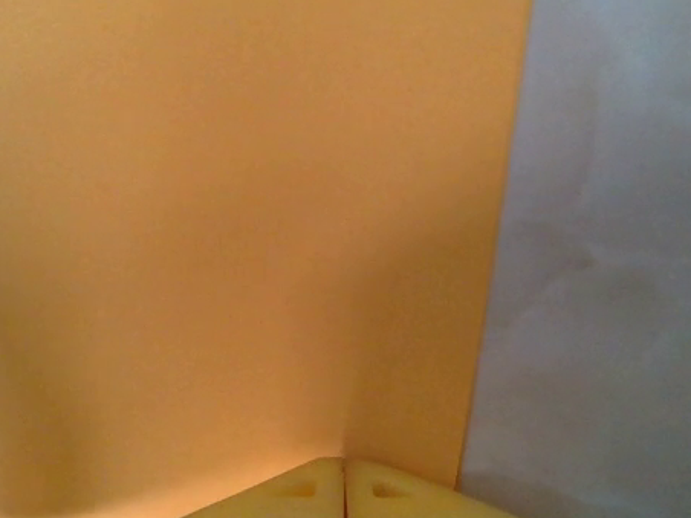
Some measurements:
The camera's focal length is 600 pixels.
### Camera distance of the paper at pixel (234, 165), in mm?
around 92 millimeters

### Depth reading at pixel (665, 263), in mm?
around 62 millimeters

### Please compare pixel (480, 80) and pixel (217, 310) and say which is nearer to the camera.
pixel (480, 80)

